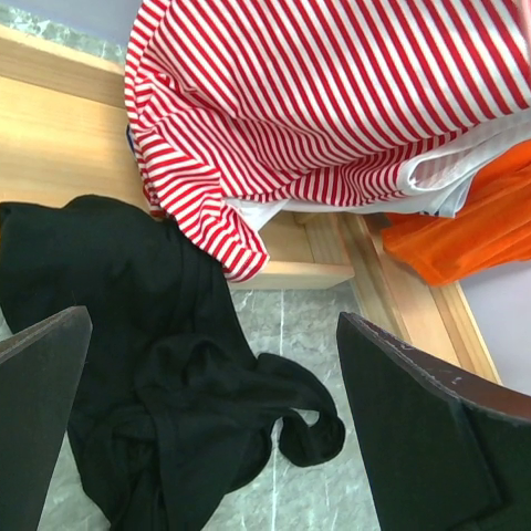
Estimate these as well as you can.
[request] Looking at a transparency of this image from its reverse side, is the orange garment at (522, 212) to the left or right?
[reply] left
[request] Which direction, right or left, would a camera pan that heads away from the black cloth at (178, 406)?
[reply] right
